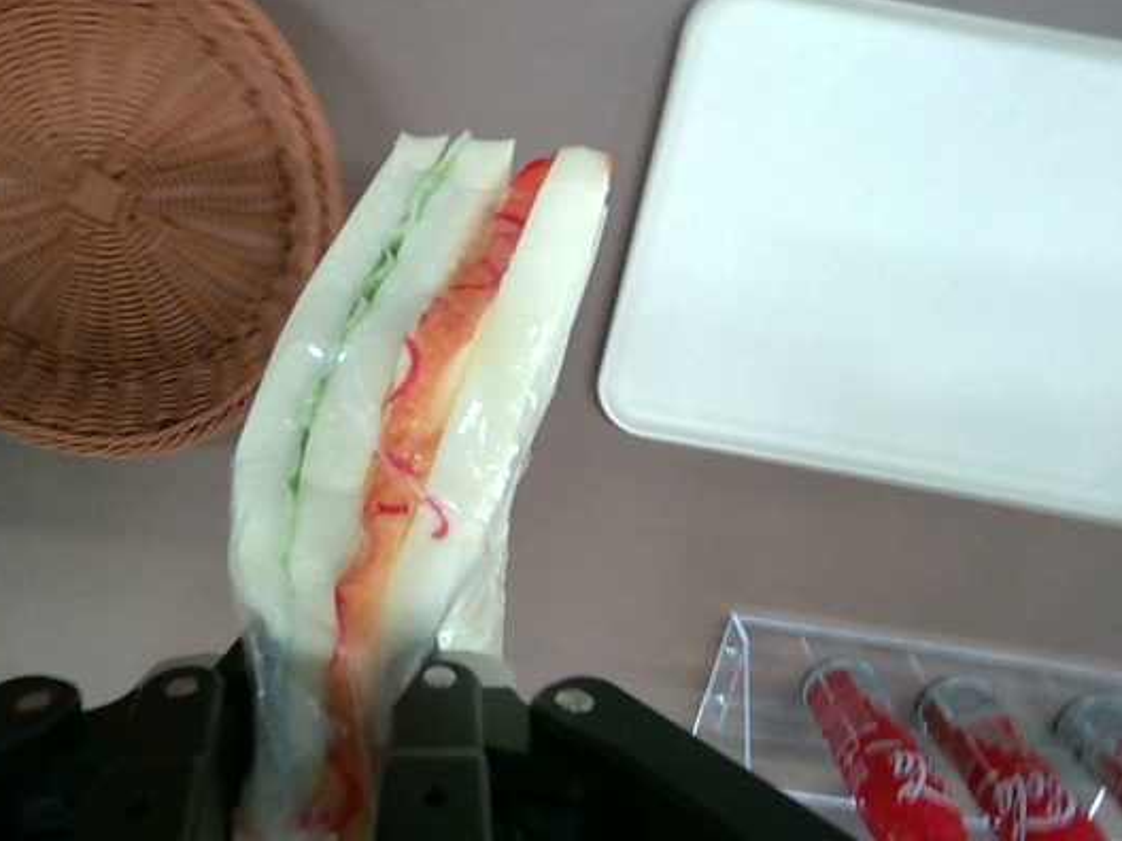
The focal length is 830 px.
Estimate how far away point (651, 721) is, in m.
0.098
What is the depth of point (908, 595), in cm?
55.5
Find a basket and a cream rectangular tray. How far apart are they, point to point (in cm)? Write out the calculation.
Basket: at (73, 170), depth ≈ 46.9 cm
Cream rectangular tray: at (876, 277), depth ≈ 48.3 cm
Gap across the image ≈ 47.0 cm
Depth gap = 48.3 - 46.9 = 1.4 cm
Straight-line distance = sqrt(gap across the image^2 + depth gap^2) = sqrt(47.0^2 + 1.4^2) = 47.0 cm
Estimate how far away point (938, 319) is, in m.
0.489
